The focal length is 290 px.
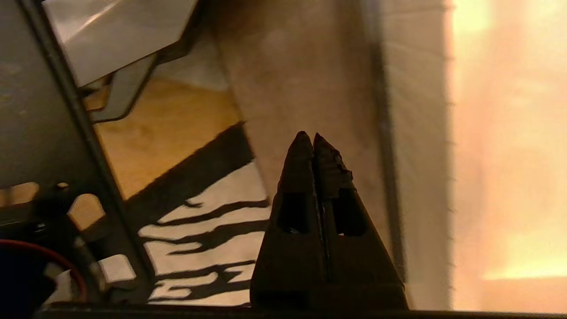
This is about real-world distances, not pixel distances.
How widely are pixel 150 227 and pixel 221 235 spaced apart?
17.8cm

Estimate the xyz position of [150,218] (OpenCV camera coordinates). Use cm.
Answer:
(-33.1, 14.2, 69.5)

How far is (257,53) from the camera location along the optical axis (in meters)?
0.530

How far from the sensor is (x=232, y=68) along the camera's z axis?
0.543m

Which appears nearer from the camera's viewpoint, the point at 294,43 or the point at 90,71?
the point at 90,71

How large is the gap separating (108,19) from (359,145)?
1.528 ft

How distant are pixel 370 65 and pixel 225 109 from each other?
0.960ft

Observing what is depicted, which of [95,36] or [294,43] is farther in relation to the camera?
[294,43]

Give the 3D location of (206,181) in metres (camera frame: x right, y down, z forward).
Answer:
(-0.179, 0.049, 0.647)

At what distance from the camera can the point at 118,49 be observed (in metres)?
0.319

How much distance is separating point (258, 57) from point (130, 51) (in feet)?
0.840

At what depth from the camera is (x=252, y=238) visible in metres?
0.704

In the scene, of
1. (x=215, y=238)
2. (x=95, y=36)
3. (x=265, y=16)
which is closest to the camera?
(x=95, y=36)

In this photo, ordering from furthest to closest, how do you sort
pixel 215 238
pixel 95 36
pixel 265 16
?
pixel 215 238
pixel 265 16
pixel 95 36

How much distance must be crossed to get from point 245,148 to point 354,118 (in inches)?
9.21

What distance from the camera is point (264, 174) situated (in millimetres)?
633

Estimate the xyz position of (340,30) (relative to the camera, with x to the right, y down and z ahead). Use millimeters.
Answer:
(98, -229, 505)

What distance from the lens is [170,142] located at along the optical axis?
0.613 metres

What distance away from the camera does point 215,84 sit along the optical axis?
0.558 meters

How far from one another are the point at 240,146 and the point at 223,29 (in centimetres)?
22.8

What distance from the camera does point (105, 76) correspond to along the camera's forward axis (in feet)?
1.103

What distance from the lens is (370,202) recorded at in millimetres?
655

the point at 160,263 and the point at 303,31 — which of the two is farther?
the point at 160,263
